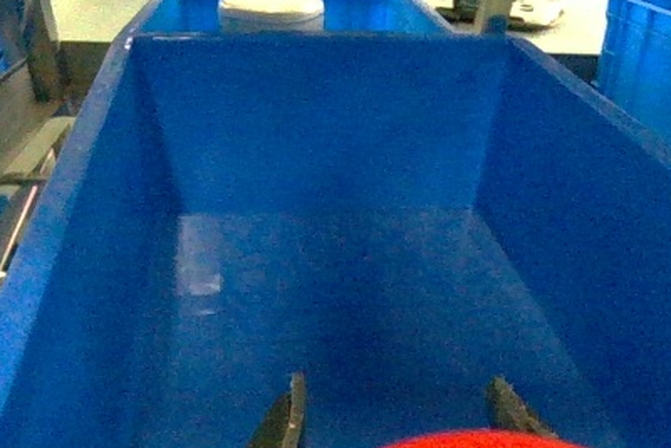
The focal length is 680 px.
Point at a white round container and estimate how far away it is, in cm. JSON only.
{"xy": [270, 10], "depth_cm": 87.9}
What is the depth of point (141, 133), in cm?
53.4
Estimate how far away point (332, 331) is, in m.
0.530
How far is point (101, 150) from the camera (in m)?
0.392
